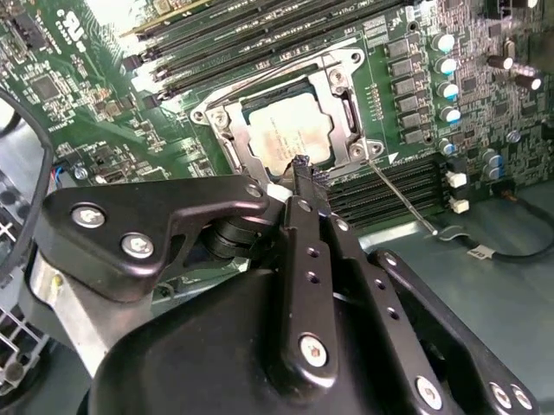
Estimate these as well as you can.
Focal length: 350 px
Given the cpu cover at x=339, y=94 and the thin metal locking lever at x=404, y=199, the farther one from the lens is the thin metal locking lever.
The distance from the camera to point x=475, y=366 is 8.3 cm.
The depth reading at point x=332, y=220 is 12.3 cm.
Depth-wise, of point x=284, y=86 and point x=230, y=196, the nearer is point x=230, y=196.
